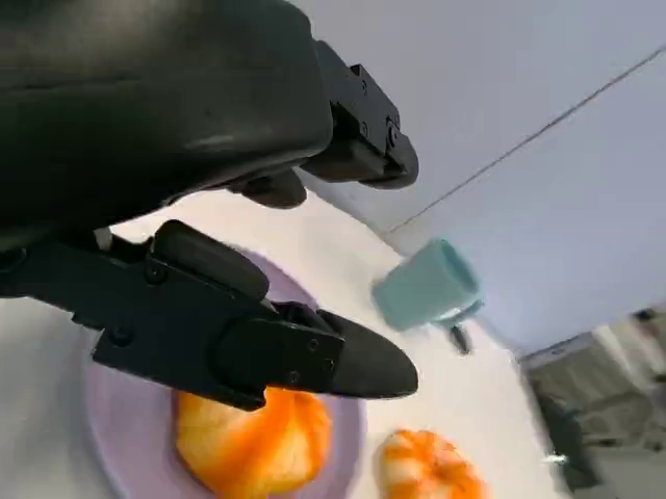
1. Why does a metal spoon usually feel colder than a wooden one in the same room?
Metal conducts heat away from your hand faster than wood does.
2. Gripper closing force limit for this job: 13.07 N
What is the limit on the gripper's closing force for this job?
13.07 N
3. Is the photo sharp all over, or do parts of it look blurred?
Parts of it look blurred, especially the background at the lower right.
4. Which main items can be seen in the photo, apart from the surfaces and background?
Black gripper, purple plate, two orange-and-cream food-like items, teal mug
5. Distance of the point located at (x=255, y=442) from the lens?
20.4 cm.
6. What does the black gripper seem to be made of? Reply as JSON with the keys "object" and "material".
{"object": "black gripper", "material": "plastic or metal with rubbery-looking pads"}
